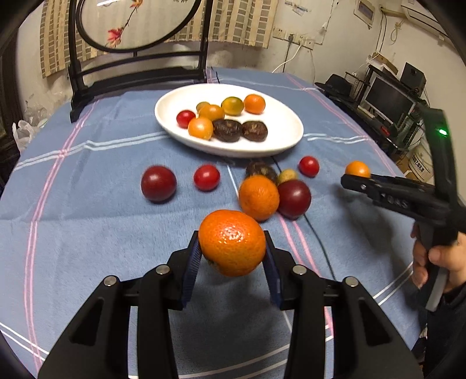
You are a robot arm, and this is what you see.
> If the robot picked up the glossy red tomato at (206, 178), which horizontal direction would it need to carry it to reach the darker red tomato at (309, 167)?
Right.
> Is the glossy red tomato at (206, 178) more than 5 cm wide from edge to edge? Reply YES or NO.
NO.
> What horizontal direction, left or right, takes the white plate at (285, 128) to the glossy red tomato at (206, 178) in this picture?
Left.
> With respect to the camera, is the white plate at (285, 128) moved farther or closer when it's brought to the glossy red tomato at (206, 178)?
Closer.
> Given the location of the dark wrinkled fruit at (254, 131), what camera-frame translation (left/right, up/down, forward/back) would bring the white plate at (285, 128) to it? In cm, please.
6.5 cm left; 2.6 cm down; 5.1 cm back.
